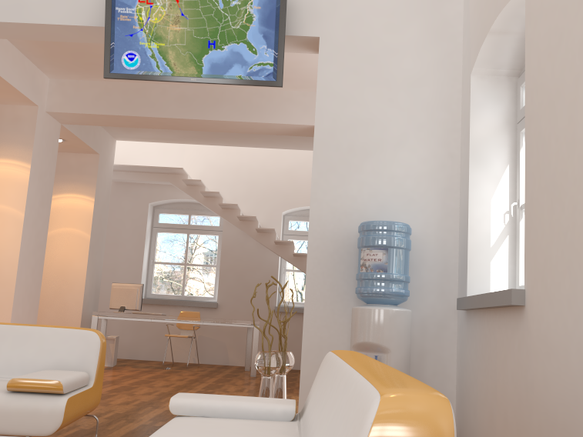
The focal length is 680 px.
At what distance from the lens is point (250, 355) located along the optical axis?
1036 centimetres

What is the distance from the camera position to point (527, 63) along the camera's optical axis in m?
3.54

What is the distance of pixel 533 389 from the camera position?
10.5 feet

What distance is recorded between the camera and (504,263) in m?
4.73

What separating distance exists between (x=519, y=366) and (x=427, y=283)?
1.62 meters

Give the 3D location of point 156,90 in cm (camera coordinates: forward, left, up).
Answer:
(789, 156, 148)

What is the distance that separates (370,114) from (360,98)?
0.15 meters

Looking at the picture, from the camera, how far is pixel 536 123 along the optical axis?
3.35m

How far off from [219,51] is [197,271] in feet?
29.0

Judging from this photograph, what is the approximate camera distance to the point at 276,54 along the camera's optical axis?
5.21m

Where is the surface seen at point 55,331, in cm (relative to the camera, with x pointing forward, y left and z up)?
(396, 136, -65)

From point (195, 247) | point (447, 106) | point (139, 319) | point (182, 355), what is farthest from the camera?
point (195, 247)

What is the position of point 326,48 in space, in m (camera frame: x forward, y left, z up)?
(5.33, -0.27, 1.33)

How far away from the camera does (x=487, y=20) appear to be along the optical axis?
14.7 feet

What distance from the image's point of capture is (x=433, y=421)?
1.23 metres

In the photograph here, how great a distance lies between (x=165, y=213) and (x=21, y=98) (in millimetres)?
4786

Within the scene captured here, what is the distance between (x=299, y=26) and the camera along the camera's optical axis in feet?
17.6

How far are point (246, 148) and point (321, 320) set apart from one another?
716cm

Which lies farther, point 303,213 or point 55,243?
point 303,213

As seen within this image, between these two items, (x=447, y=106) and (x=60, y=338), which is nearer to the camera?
(x=60, y=338)

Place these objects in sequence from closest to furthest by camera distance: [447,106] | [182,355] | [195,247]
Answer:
[447,106] < [182,355] < [195,247]

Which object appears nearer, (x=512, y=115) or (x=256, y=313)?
(x=512, y=115)

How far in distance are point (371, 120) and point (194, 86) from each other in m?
3.27
